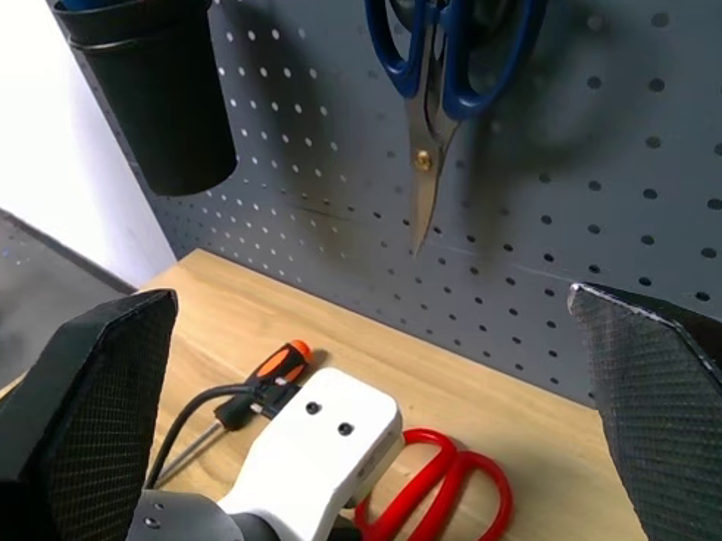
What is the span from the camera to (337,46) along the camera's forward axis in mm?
325

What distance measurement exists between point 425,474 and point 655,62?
245 millimetres

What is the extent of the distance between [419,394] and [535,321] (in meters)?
0.10

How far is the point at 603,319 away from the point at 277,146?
35.8 centimetres

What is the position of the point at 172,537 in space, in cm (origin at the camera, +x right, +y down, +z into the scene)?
(-6.0, 8.5, 18.0)

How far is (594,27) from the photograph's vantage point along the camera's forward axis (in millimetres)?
227

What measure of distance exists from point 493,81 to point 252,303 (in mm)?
333

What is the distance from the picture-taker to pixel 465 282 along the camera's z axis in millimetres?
376

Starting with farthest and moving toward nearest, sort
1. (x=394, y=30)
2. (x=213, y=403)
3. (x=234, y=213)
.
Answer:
(x=234, y=213) > (x=213, y=403) > (x=394, y=30)

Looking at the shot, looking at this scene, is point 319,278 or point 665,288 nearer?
point 665,288

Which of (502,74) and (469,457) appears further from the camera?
(469,457)

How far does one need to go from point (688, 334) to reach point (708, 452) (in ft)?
0.05

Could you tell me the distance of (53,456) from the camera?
0.191 feet

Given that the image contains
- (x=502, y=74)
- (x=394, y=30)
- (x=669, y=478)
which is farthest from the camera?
(x=394, y=30)

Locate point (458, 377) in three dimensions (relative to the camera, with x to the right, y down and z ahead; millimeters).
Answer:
(66, 73, 403)

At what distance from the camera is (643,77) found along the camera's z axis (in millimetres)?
230

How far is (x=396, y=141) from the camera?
0.34 m

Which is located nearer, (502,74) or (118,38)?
(502,74)

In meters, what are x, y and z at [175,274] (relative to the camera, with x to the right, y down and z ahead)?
(-0.199, 0.004, 0.607)

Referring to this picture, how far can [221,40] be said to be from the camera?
15.26 inches

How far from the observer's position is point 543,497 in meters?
0.32

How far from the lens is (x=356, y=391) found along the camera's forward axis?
0.840 feet

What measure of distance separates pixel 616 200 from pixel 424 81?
0.341 ft
